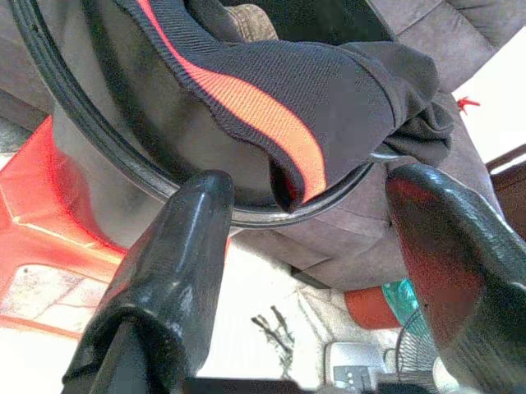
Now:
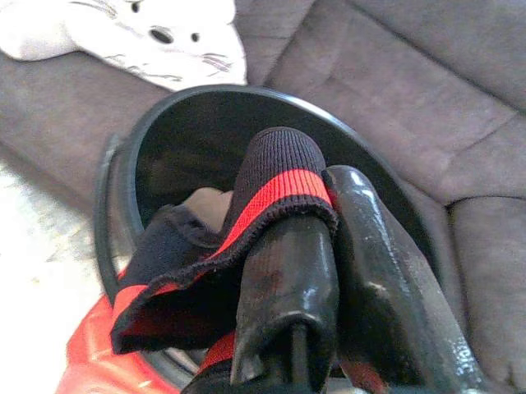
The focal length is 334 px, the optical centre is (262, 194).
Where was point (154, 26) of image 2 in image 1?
out of view
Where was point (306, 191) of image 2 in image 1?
moved
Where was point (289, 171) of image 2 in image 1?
moved
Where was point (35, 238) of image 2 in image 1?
out of view
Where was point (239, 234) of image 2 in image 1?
on the gripper
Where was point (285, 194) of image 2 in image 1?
moved
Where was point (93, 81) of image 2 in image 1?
out of view
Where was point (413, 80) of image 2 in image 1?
out of view
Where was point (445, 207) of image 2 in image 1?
hidden
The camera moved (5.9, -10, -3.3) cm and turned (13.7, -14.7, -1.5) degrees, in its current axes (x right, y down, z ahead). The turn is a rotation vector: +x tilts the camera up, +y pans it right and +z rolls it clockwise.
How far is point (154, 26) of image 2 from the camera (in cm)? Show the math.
Same point in image 1: out of view, so can't triangulate
Estimated depth ≈ 61.6 cm
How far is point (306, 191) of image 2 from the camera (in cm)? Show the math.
Same point in image 1: it moved, so can't triangulate
Estimated depth ≈ 6.6 cm
